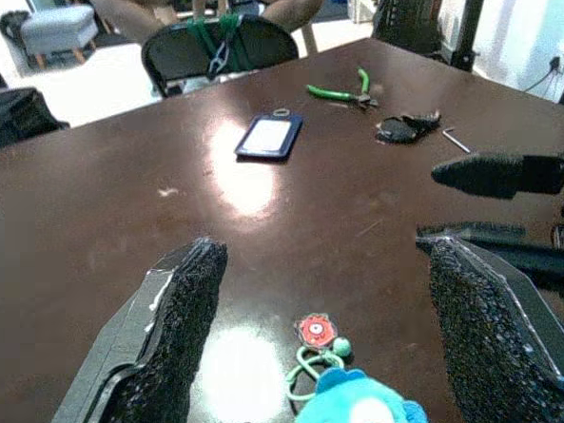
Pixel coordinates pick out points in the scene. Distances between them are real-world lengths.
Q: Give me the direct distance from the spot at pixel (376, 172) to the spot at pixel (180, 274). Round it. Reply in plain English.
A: Looks like 37 centimetres.
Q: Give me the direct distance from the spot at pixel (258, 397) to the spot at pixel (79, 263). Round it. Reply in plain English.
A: Looks like 23 centimetres.
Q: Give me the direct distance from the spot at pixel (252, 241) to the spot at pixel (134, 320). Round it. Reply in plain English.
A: Looks like 29 centimetres.
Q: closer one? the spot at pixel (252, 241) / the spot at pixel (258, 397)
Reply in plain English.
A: The spot at pixel (258, 397) is in front.
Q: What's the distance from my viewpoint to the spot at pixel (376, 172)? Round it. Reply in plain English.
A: Its depth is about 43 centimetres.
